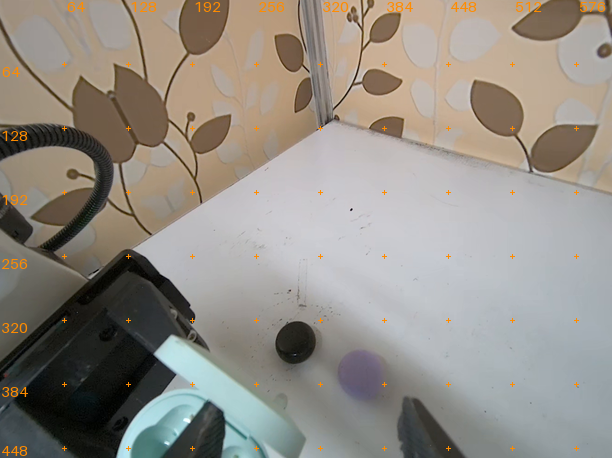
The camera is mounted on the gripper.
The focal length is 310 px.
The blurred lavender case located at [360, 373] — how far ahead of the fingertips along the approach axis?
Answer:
17.6 centimeters.
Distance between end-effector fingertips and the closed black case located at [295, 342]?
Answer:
28.6 centimeters.
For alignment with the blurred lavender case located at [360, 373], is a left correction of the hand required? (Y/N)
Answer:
N.
